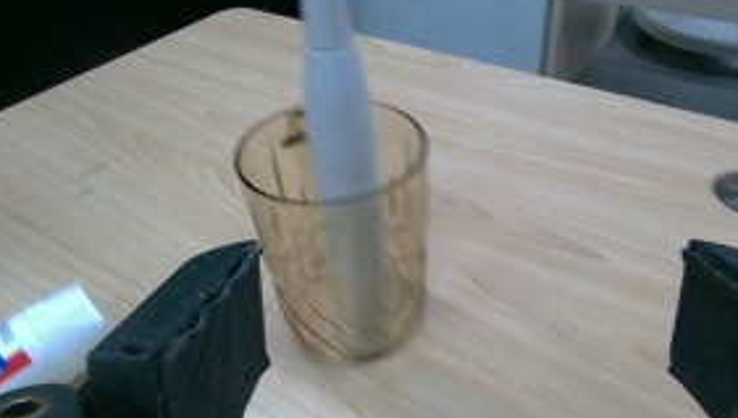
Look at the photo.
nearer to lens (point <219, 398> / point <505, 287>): point <219, 398>
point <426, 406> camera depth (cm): 24.8
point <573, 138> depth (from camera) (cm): 40.3
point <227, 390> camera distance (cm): 8.2
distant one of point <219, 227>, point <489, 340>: point <219, 227>
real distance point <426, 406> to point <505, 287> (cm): 8.2
